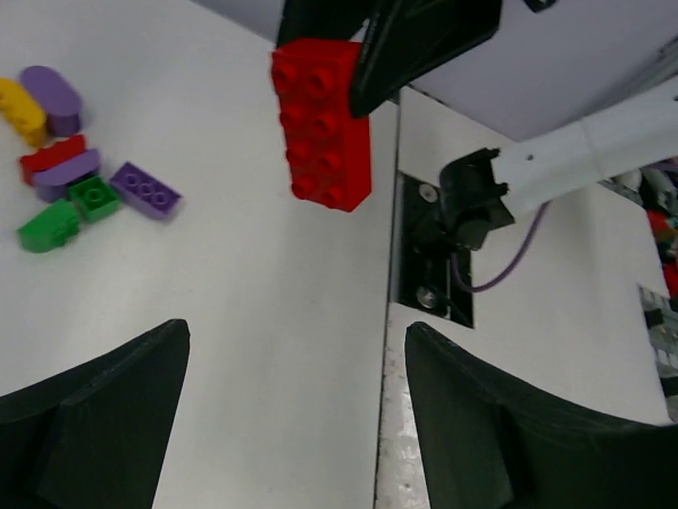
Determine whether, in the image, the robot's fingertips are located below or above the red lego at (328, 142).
In the image, the robot's fingertips are below the red lego at (328, 142).

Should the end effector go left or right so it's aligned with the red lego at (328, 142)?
Right.

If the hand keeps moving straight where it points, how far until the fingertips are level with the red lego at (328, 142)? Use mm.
About 70 mm along the axis.

